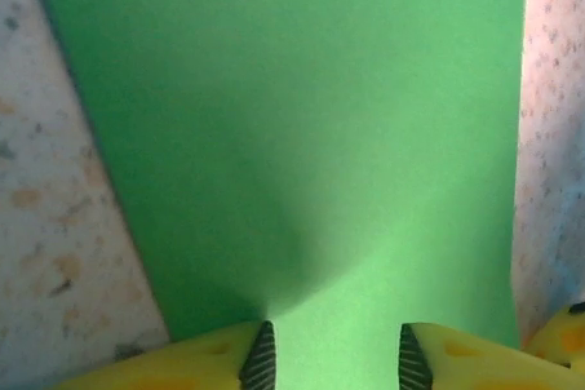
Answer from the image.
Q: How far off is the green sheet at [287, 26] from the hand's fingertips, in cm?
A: About 5.8 centimeters straight-line.
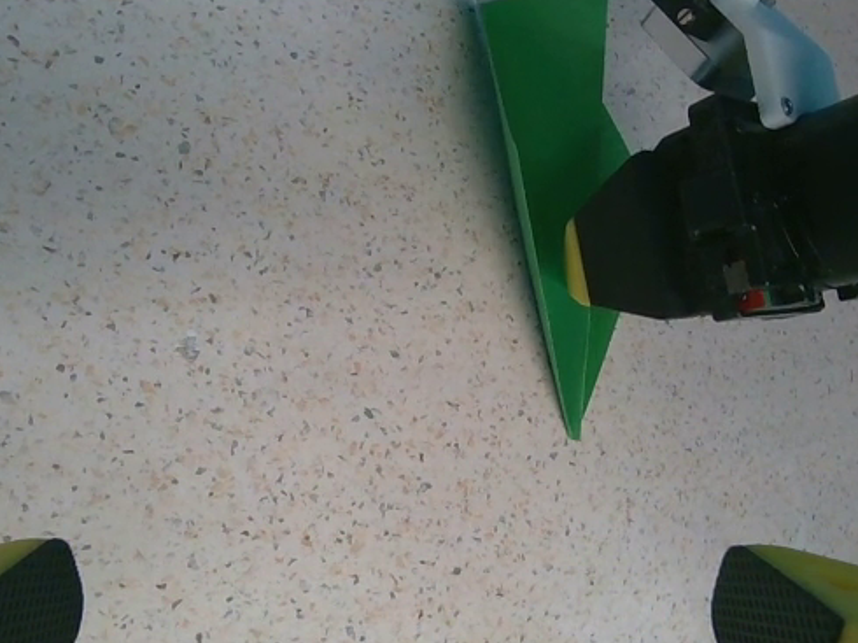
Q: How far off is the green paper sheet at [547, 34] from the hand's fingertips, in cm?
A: About 27.3 centimeters straight-line.
